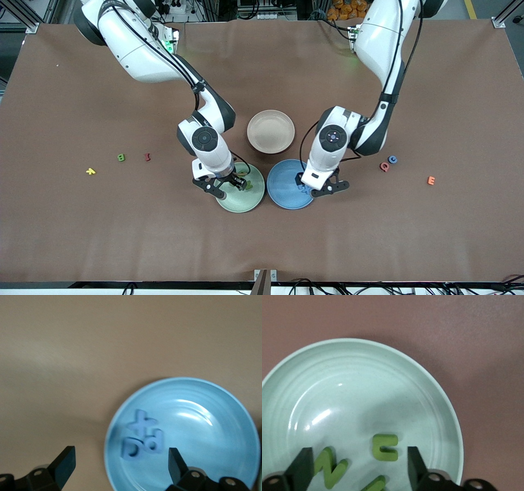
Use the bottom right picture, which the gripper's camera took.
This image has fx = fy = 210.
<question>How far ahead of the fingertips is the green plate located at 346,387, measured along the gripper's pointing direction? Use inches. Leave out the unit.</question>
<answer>1.8</answer>
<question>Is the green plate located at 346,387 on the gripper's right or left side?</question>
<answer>left</answer>
